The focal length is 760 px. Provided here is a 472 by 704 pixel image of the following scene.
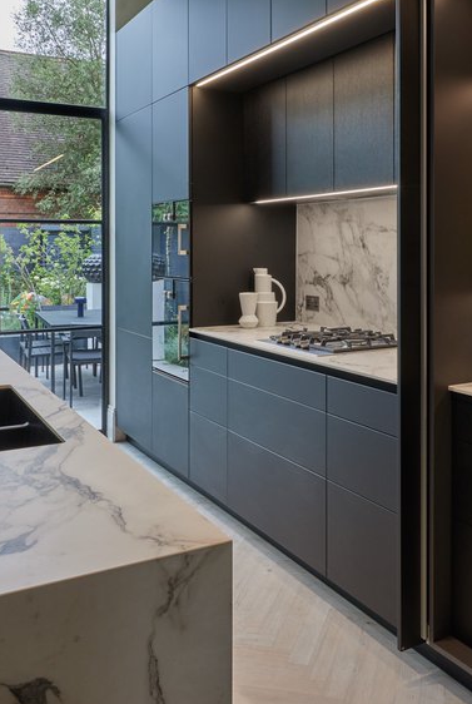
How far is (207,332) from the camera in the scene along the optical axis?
3.96 meters

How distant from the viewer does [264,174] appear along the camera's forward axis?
3933 mm

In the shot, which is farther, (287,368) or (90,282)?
(90,282)

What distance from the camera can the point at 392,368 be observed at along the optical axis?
2635 mm

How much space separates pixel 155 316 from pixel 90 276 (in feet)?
3.21

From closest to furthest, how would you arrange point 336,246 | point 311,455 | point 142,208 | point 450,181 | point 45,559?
1. point 45,559
2. point 450,181
3. point 311,455
4. point 336,246
5. point 142,208

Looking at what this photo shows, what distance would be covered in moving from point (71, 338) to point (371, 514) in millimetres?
3279

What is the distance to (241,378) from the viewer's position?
3586 millimetres

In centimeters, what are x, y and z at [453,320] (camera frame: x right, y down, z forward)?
(69, -10, 238)

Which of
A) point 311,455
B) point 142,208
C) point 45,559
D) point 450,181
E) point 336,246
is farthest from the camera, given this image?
point 142,208

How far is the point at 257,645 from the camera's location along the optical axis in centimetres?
276

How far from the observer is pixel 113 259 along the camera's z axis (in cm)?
539

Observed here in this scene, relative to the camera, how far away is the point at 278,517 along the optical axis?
3337 millimetres

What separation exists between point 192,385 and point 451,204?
2129mm

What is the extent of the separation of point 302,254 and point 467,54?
6.53ft

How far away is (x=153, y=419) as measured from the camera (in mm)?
4767

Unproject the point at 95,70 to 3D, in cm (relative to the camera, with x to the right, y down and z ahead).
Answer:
(-99, -197, 520)

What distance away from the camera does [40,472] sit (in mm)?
1481

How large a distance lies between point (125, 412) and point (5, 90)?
226cm

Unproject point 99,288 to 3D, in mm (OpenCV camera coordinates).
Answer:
(-938, -467, 5465)

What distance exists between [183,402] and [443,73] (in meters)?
2.52

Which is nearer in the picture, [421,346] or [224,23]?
[421,346]
